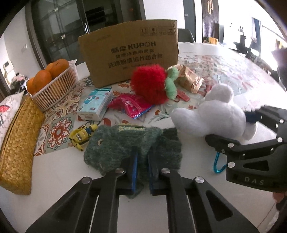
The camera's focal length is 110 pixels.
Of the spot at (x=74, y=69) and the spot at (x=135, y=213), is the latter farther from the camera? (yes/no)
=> No.
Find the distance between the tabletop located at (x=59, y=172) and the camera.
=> 13.7 cm.
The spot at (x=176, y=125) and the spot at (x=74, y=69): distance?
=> 37.9 cm.
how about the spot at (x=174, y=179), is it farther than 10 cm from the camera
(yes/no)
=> No.
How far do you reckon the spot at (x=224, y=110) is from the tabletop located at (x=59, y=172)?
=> 27.0 cm.
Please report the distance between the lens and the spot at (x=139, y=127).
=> 13.8 cm.
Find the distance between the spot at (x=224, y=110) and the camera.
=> 11.0 cm.
